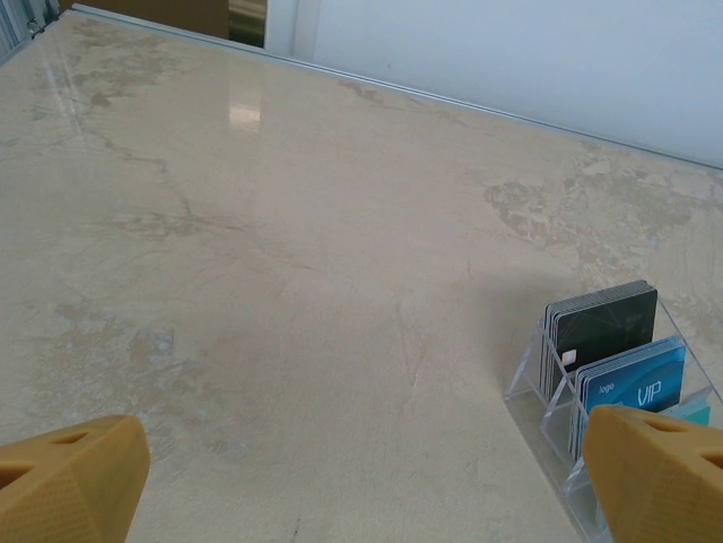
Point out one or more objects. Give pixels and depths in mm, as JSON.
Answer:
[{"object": "blue card", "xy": [630, 382], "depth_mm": 253}]

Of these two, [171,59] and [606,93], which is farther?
[606,93]

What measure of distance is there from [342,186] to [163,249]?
0.157 meters

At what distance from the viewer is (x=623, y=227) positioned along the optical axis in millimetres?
435

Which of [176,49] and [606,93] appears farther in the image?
[606,93]

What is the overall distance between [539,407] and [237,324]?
0.669 ft

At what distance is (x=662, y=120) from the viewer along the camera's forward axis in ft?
1.987

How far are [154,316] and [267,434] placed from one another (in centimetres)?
10.3

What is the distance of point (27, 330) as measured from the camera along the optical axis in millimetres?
251

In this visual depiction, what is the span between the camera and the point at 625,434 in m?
0.080

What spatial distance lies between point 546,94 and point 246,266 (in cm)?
49.8

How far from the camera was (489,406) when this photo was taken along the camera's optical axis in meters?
0.284

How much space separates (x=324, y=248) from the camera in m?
0.337

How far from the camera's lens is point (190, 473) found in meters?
0.225

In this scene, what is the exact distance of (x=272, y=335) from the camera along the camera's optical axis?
11.14 inches

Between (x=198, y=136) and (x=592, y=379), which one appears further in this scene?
(x=198, y=136)

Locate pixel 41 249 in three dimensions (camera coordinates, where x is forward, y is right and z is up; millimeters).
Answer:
(285, -207, 13)

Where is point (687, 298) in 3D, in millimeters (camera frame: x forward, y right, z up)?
(390, 296, -26)
